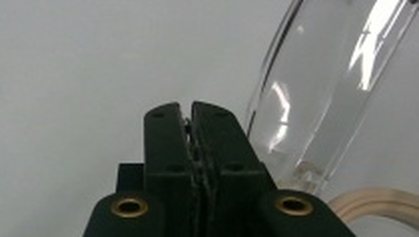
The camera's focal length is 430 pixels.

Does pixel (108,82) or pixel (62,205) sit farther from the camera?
pixel (108,82)
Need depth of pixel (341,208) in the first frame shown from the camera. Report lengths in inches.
6.5 inches
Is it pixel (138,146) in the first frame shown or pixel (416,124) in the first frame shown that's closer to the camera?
pixel (138,146) in the first frame shown
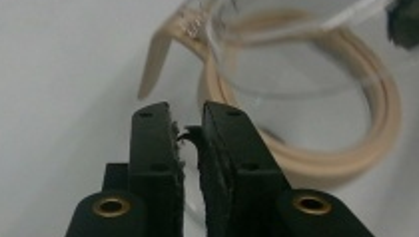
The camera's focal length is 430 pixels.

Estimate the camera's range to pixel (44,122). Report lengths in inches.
9.7 inches
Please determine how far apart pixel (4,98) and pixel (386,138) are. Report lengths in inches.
8.1 inches
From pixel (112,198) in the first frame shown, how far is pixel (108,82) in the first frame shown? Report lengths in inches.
9.0 inches
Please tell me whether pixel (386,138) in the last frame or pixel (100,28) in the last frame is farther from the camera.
pixel (100,28) in the last frame
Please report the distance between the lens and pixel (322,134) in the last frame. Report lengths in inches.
11.2 inches
